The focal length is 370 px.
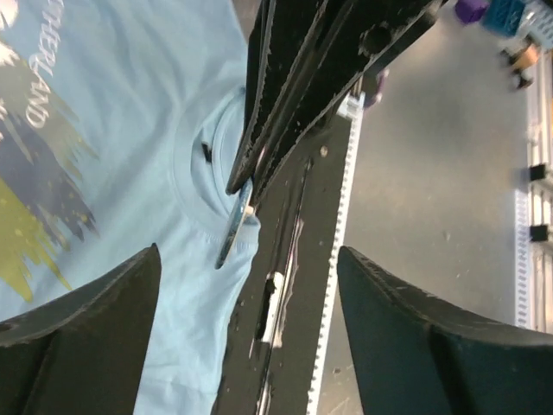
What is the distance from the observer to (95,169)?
319mm

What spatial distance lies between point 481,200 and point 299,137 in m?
0.556

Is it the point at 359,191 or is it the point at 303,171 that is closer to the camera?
the point at 303,171

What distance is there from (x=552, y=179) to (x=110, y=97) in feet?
2.349

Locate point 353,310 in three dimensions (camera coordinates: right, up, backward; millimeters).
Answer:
(25, -34, -126)

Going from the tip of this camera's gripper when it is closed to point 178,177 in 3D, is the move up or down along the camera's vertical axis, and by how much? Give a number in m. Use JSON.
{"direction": "up", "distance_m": 0.048}

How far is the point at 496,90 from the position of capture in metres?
0.685

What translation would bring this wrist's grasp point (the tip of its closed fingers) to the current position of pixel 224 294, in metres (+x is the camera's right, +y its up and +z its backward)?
(-0.038, -0.062, -0.199)

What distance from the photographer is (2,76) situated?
0.970 feet

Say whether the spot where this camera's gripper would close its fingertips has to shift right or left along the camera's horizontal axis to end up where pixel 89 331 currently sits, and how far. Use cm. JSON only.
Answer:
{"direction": "left", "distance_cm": 3.0}

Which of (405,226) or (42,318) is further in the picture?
(405,226)

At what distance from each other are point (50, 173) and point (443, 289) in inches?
19.08

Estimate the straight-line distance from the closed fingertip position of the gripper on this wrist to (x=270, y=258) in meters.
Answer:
0.245

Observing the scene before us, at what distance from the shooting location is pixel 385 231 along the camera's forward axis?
48.1 cm

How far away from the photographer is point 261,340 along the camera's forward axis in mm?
368

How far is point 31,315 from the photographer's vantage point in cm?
7.9

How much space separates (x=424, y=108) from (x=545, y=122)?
350 millimetres

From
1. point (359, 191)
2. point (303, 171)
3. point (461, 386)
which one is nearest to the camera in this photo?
point (461, 386)

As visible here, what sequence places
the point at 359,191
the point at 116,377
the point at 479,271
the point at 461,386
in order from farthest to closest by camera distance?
the point at 479,271 → the point at 359,191 → the point at 116,377 → the point at 461,386

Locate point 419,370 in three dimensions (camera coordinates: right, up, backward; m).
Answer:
(0.029, -0.034, -0.078)

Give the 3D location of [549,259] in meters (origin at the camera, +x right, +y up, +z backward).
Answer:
(0.465, -0.089, -0.661)

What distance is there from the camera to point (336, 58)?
0.118 meters

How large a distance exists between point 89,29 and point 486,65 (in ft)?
2.152

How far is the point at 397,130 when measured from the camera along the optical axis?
0.532m

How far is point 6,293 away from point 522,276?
2.253ft

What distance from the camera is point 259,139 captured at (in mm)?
137

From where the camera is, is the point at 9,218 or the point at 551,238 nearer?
the point at 9,218
